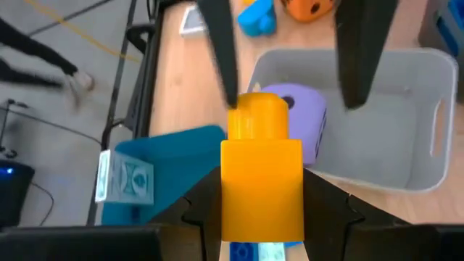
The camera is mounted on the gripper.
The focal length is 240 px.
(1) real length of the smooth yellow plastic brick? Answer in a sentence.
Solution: From one end to the other, the smooth yellow plastic brick is roughly 2.2 in.
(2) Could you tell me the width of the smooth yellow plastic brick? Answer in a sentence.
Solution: Side to side, the width of the smooth yellow plastic brick is about 1.2 in.
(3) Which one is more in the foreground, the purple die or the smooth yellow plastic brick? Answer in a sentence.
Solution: Of the purple die and the smooth yellow plastic brick, the camera is closer to the smooth yellow plastic brick.
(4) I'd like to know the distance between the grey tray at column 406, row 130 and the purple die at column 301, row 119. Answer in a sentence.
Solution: The grey tray and the purple die are 5.4 in apart.
